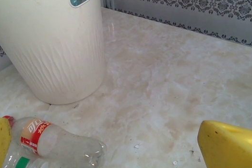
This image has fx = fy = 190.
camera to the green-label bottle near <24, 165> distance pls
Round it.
33 cm
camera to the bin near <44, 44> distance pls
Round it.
34 cm
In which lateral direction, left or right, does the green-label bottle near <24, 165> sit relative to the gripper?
left
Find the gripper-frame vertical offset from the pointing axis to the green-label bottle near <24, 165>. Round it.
24 cm down
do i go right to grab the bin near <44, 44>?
no
